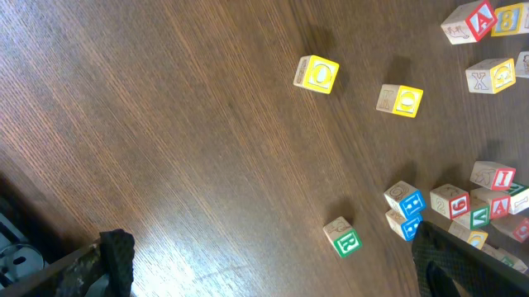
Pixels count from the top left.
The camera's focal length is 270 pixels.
You point straight at the yellow-faced cube at pixel (316, 71) after moving 2.0 inches to the right and 1.0 inches up.
Along where the gripper points, the separation between its tips and the yellow-faced cube at pixel (316, 71) is 7.6 inches.
